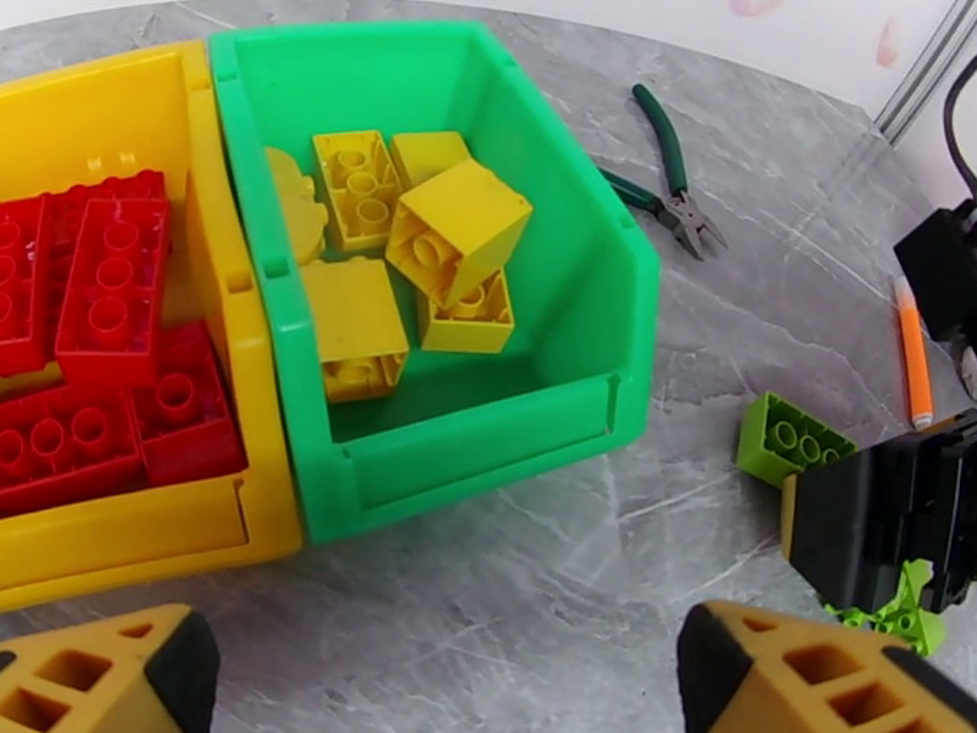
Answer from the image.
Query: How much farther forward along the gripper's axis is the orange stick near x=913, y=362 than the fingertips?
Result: Approx. 8.1 in.
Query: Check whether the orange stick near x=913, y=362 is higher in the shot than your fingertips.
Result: Yes.
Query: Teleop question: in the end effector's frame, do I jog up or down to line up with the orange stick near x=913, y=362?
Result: Go down.
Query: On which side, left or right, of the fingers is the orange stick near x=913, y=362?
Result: Right, as far as I can tell.
